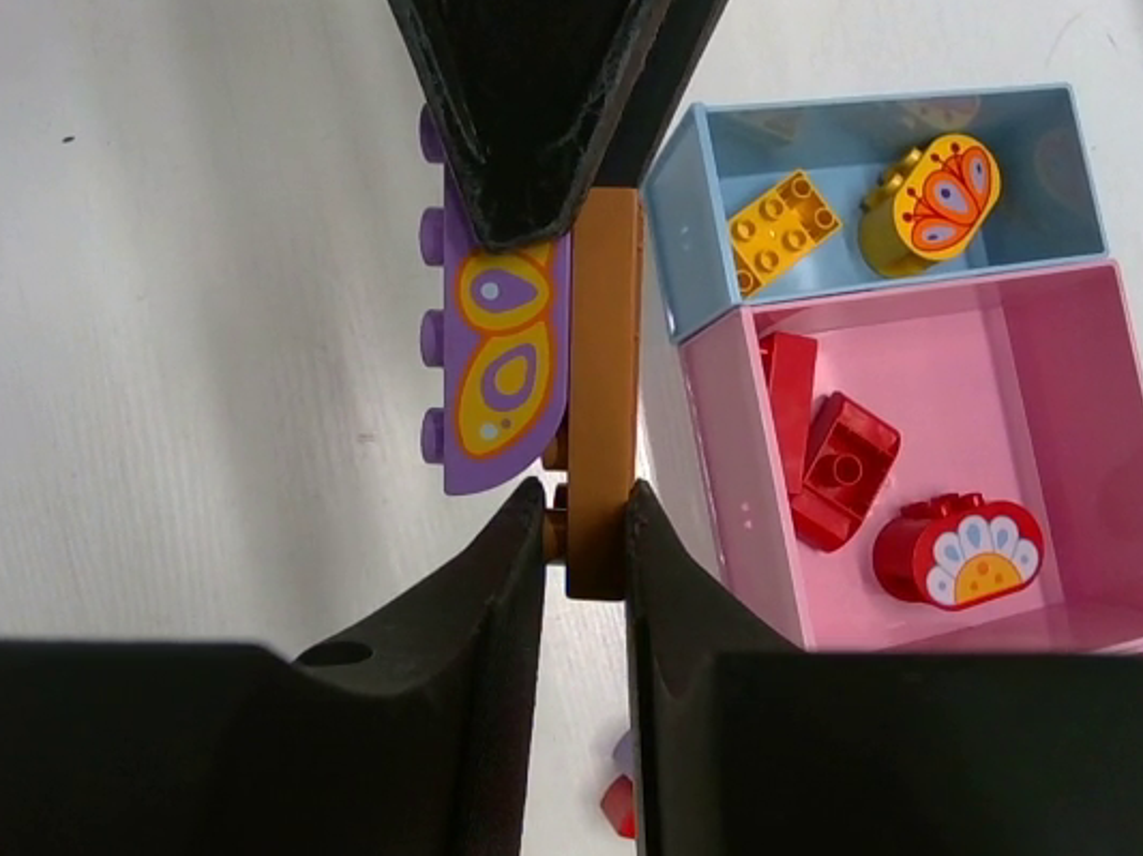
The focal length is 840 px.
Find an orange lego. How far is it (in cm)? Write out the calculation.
Position in the image: (790, 217)
Endpoints: (752, 204), (795, 263)
Apparent span = sqrt((795 - 752)**2 + (263 - 204)**2) = 73 px
Actual span ~ 3.1 cm
Depth = focal length * actual span / apparent span = 840 * 3.1 / 73 = 35.7 cm
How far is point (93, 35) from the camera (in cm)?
32.1
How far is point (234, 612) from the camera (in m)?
0.310
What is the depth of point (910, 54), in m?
0.408
